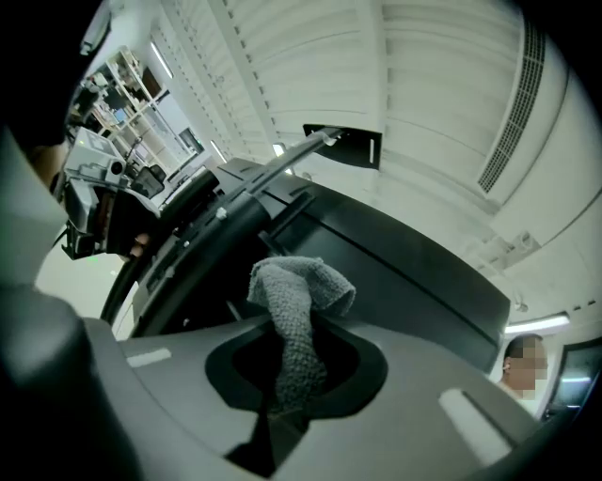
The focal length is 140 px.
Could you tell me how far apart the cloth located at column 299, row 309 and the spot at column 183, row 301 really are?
14.3cm

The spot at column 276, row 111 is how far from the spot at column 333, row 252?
242.3cm

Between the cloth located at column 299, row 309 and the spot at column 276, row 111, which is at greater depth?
the spot at column 276, row 111

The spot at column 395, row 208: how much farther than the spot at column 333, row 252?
132.6cm

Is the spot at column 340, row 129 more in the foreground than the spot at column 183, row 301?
no

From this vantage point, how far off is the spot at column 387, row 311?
17.5cm

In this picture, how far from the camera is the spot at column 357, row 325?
7.5cm

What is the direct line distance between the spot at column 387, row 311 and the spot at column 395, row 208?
182.3cm

